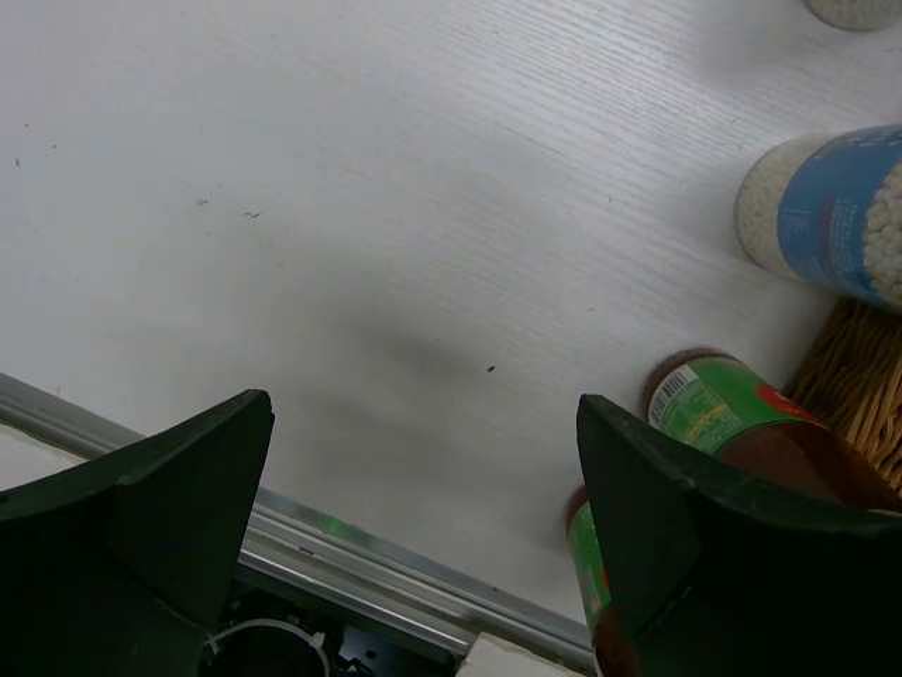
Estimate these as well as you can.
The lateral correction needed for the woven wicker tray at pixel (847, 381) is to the right.
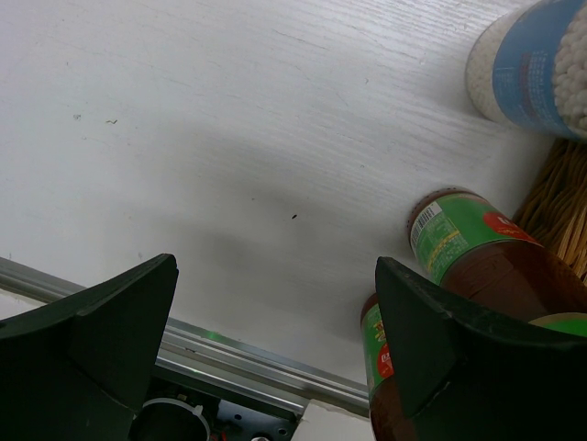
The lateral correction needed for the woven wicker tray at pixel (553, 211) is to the right.
